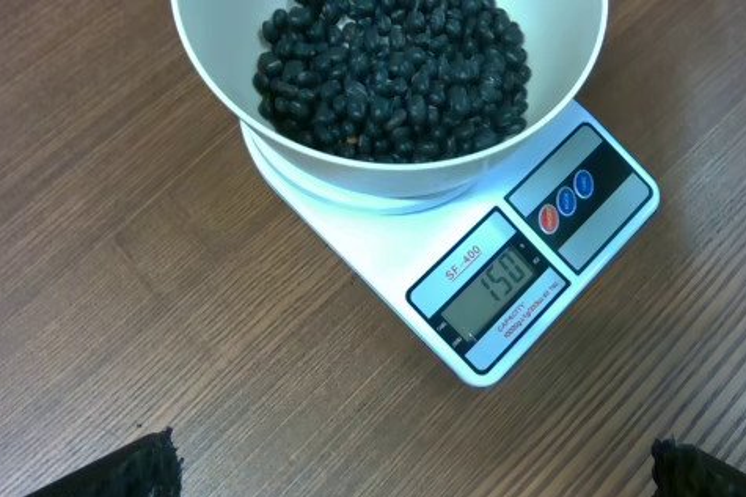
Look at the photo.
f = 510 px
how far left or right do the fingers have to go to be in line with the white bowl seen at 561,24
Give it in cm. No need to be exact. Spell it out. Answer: Six centimetres to the right
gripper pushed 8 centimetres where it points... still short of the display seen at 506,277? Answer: Yep
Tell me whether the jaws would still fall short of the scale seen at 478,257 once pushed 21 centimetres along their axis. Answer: Nope
